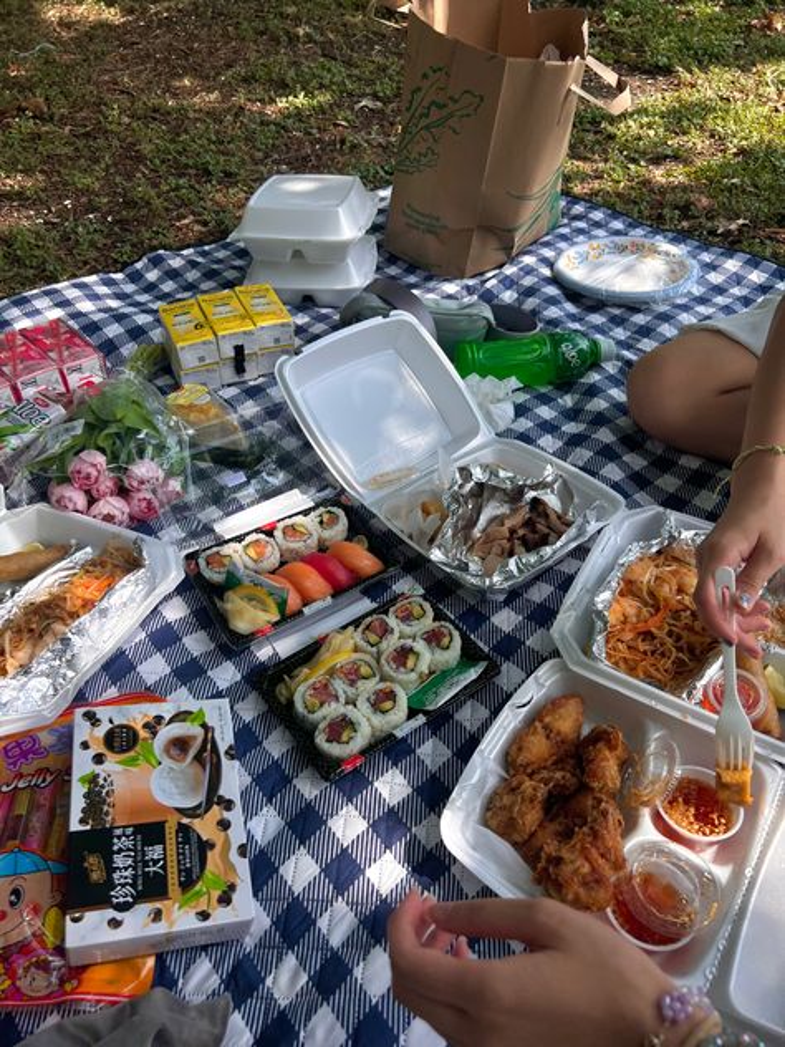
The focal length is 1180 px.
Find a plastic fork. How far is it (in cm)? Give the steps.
Position in the image: (732, 708)
Endpoints: (724, 567), (736, 769)
Span in pixels = sqrt((736 - 724)^2 + (769 - 567)^2) = 202 px
True span: about 14.1 cm
Depth = focal length * true span / span in pixels = 1180 * 14.1 / 202 = 82.4 cm
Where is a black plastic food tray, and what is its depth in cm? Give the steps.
Position in the image: (386, 741)
Endpoints: (282, 719), (486, 651)
Span in pixels = sqrt((486 - 282)^2 + (719 - 651)^2) = 215 px
True span: about 17.1 cm
Depth = focal length * true span / span in pixels = 1180 * 17.1 / 215 = 93.9 cm
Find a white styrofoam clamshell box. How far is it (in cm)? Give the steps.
Position in the image: (408, 421)
Endpoints: (282, 361), (606, 521)
Span in pixels = sqrt((606 - 282)^2 + (521 - 361)^2) = 361 px
True span: about 35.4 cm
Depth = focal length * true span / span in pixels = 1180 * 35.4 / 361 = 115.7 cm
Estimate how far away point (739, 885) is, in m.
0.808
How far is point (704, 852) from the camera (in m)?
0.838
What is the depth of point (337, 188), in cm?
139.0
